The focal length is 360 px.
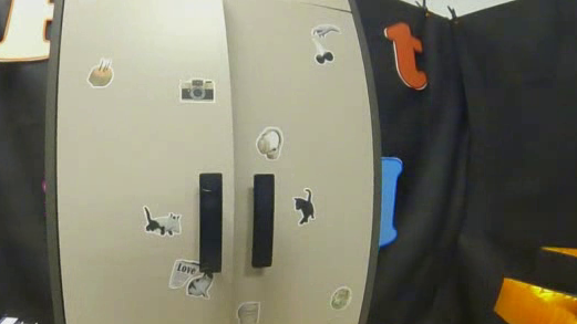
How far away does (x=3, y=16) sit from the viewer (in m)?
0.611

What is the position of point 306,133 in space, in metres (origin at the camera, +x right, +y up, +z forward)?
(0.029, 0.050, 0.556)

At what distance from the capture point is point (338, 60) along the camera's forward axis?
59.5 cm

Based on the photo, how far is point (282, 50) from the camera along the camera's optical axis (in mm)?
554

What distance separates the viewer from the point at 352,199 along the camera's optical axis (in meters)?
0.584

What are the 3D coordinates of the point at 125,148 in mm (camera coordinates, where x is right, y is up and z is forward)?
(-219, 23, 444)

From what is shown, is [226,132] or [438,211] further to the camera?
[438,211]

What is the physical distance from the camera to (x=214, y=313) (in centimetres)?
48.3

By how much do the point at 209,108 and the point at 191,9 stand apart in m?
0.189

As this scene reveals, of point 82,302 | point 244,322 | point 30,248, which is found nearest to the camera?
point 82,302

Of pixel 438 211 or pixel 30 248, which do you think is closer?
pixel 30 248

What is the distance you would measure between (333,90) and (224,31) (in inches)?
8.06

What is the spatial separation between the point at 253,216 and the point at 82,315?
305mm

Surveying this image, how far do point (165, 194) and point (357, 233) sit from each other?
32.5cm

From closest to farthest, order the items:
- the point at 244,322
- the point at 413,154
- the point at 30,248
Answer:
the point at 244,322
the point at 30,248
the point at 413,154

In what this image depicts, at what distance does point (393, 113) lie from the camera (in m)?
1.128

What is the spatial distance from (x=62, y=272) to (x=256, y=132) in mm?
367

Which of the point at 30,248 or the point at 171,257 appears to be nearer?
the point at 171,257

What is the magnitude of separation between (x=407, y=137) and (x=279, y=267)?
0.798m

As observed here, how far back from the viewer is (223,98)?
505 mm

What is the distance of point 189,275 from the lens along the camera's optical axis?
47.1cm

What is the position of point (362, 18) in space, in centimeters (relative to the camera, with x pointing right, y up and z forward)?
(29.3, 53.6, 110.4)

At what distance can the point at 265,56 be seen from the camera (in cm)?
54.0
